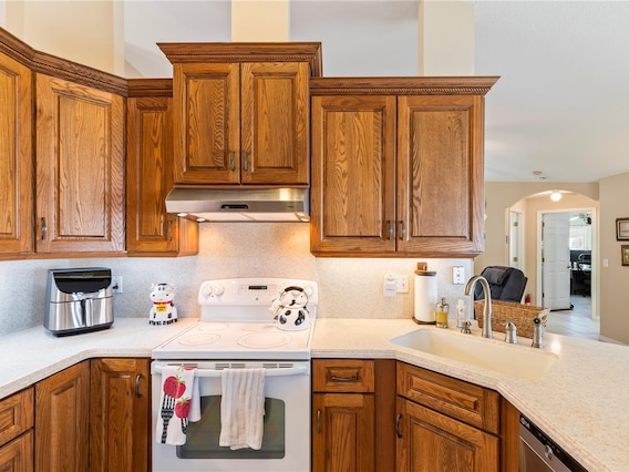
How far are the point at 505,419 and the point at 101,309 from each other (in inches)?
81.1

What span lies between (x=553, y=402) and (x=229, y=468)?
136 centimetres

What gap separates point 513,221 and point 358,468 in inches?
257

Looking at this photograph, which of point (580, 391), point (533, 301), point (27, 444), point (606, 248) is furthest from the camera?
point (533, 301)

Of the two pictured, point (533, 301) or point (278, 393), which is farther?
point (533, 301)

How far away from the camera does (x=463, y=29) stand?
1.92m

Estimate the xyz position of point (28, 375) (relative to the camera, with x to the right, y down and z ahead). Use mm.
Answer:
(-1113, 542, 1293)

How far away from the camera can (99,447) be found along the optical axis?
61.1 inches

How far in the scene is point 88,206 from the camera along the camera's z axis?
180 centimetres

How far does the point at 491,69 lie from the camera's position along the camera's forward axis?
2381 millimetres

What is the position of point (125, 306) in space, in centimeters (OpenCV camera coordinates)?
(-125, 47, 217)

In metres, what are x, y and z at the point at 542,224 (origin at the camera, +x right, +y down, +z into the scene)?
(4.75, -0.24, 6.39)

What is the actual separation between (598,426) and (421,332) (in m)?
0.99

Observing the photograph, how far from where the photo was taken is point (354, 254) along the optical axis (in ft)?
5.91

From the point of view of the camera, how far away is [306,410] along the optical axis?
1.46 meters

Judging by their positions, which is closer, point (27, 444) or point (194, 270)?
point (27, 444)

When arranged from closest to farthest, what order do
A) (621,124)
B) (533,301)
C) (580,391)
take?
(580,391), (621,124), (533,301)

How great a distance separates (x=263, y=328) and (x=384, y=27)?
2.09 metres

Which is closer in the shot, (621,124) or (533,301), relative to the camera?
(621,124)

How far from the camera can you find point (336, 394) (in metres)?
1.48

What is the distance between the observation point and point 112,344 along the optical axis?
162 cm

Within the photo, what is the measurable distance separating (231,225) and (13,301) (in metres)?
1.25

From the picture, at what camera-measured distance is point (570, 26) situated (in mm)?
1908
